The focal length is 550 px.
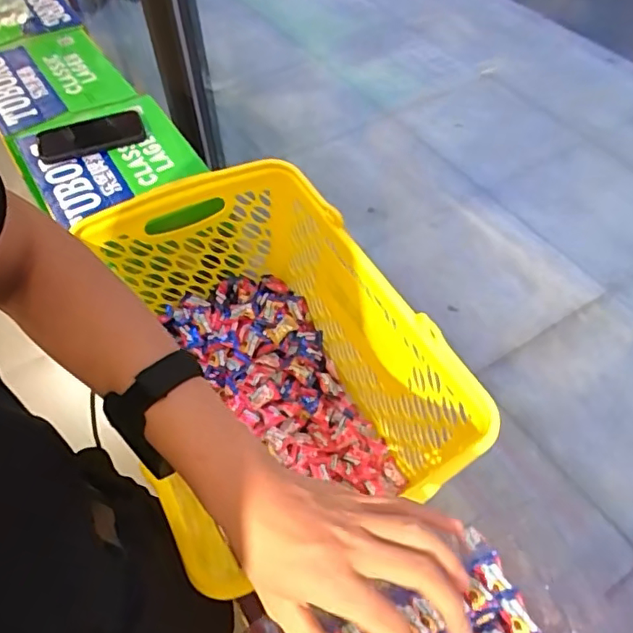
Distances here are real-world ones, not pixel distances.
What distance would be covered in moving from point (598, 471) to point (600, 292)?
0.622 metres

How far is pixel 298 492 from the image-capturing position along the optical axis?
360 millimetres

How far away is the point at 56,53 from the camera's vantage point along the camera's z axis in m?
0.967

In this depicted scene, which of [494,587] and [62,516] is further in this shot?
[494,587]

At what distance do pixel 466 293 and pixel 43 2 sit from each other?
1.363 m

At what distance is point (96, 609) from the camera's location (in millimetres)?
334

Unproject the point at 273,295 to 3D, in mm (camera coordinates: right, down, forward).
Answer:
(-64, -31, 814)

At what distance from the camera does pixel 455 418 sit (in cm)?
56.3

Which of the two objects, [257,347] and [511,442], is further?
[511,442]

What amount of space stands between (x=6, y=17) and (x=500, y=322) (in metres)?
1.493

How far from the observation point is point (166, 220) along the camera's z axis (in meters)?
0.702

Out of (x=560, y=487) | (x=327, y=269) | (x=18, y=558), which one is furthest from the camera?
(x=560, y=487)

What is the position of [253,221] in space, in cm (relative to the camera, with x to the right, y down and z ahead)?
(-8.8, -13.3, 76.9)

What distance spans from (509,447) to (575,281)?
27.22 inches

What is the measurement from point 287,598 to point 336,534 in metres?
0.051

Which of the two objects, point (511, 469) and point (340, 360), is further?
point (511, 469)

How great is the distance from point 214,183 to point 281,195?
0.093 meters

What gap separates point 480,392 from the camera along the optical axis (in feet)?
1.718

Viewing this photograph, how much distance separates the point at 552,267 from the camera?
1.853 metres

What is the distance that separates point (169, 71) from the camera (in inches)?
44.42

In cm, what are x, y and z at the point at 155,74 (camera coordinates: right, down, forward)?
(-67.2, -101.0, 228.0)

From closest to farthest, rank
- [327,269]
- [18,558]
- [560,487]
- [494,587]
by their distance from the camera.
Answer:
[18,558] → [494,587] → [327,269] → [560,487]

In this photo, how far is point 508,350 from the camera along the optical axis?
170.7 centimetres
